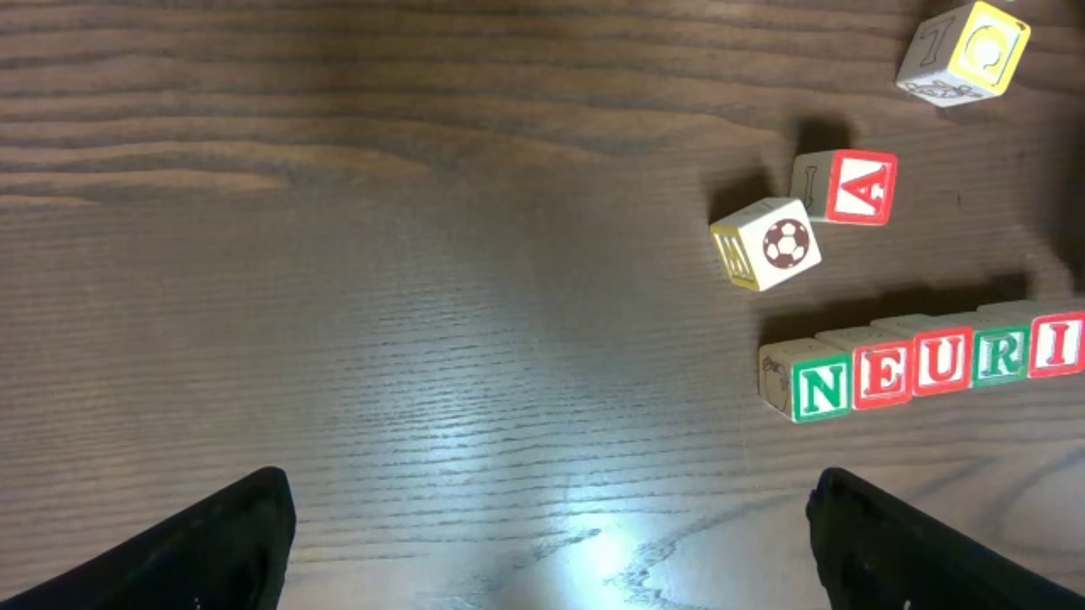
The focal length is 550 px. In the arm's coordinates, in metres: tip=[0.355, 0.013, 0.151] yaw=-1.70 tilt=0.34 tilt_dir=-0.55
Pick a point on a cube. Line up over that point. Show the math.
Cube: pixel (967, 49)
Spot straight below the gripper: (493, 329)
Offset right in the image ≈ 0.195 m
Offset up in the image ≈ 0.122 m
Image right, in the arm's axes = (cos(yaw), sin(yaw)) = (cos(-1.70), sin(-1.70)) = (-0.129, -0.992)
Image up, in the arm's axes = (-sin(yaw), cos(yaw)) = (0.992, -0.129)
Move = offset right · image right + offset up · image up = 0.195 · (-0.129, -0.992) + 0.122 · (0.992, -0.129) = (0.096, -0.209) m
Target = tip + move = (0.355, 0.013) + (0.096, -0.209) = (0.451, -0.196) m
Length of the move = √(0.096² + (-0.209)²) = 0.230 m
Lined up before moving (within 0.02 m)? 0.230 ≥ 0.02, so no
